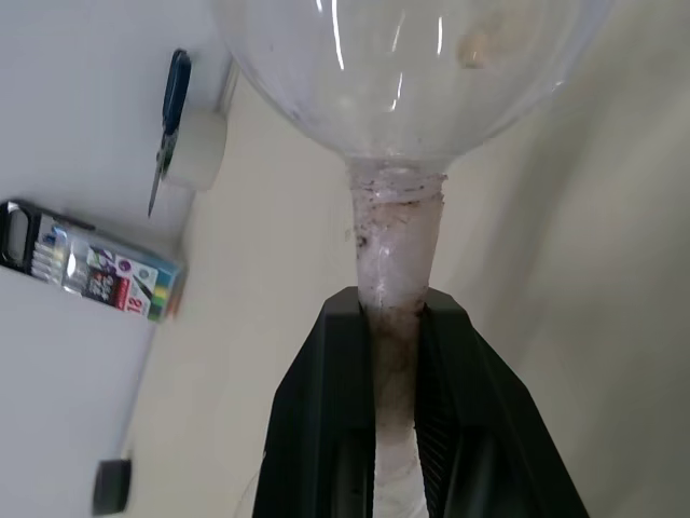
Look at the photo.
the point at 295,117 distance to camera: 78 mm
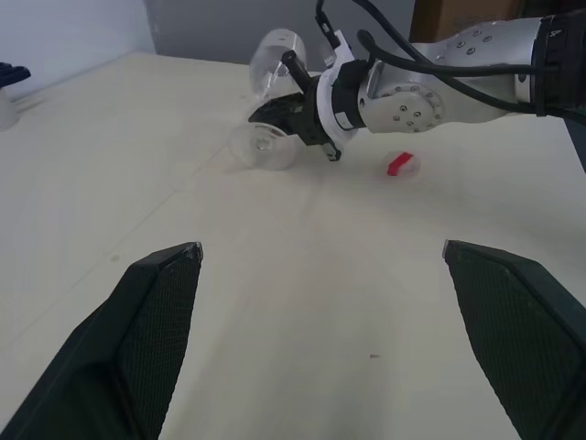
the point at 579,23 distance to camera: 205 mm
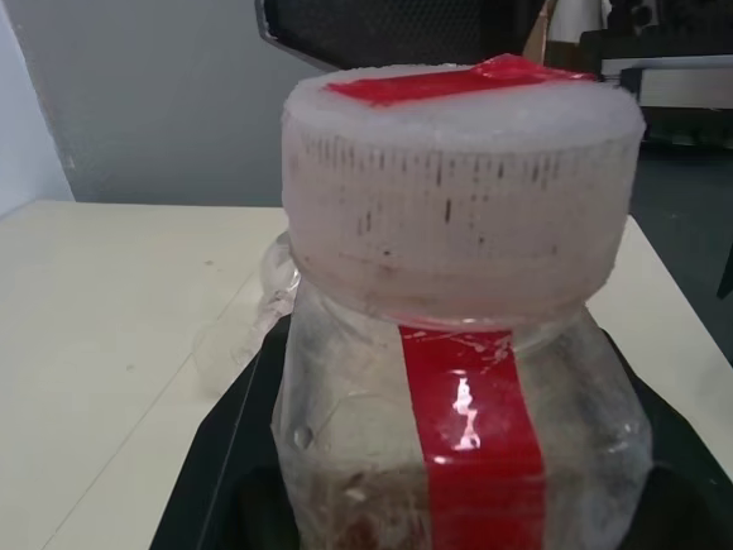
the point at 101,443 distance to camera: 311 mm
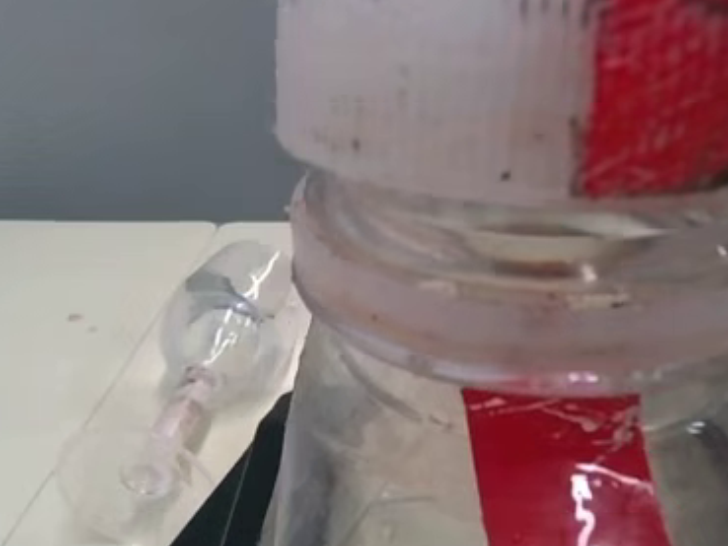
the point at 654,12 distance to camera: 57 mm
